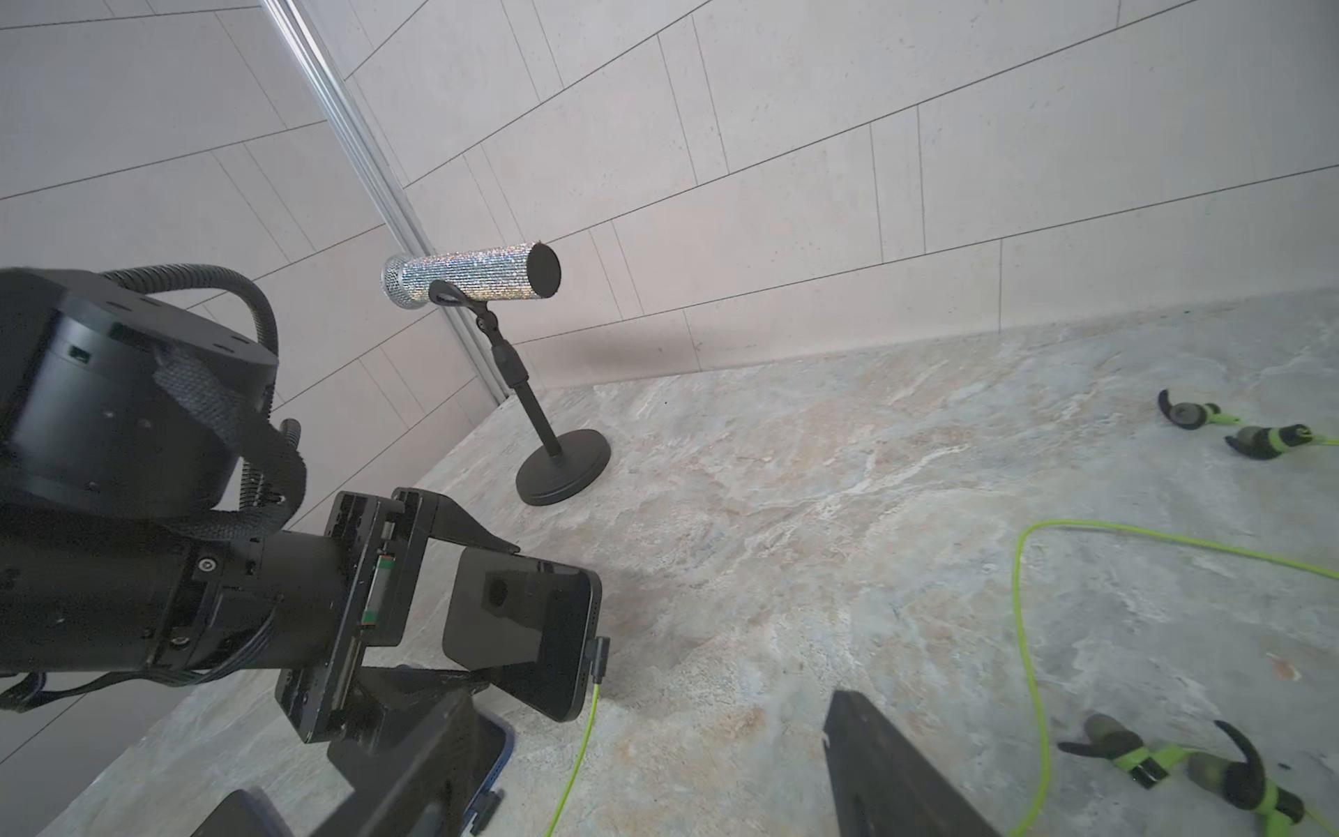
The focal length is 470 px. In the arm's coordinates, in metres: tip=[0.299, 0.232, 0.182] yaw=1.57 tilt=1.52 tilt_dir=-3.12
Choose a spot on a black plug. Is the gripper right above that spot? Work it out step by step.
Black plug: pixel (600, 655)
Going straight down, the gripper lands: below the image
Gap right in the image ~ -0.065 m
Gap up in the image ~ 0.095 m
Image right, in the arm's axes = (cos(yaw), sin(yaw)) = (cos(1.57), sin(1.57)) = (0.001, 1.000)
Image up, in the arm's axes = (-sin(yaw), cos(yaw)) = (-1.000, 0.001)
Move = gap right * image right + gap up * image up = -0.065 * (0.001, 1.000) + 0.095 * (-1.000, 0.001) = (-0.095, -0.065) m
Goal = tip + move = (0.299, 0.232) + (-0.095, -0.065) = (0.204, 0.167) m
Length of the move = sqrt((-0.095)**2 + (-0.065)**2) = 0.115 m
Lined up (within 0.02 m)? 0.115 >= 0.02, so no
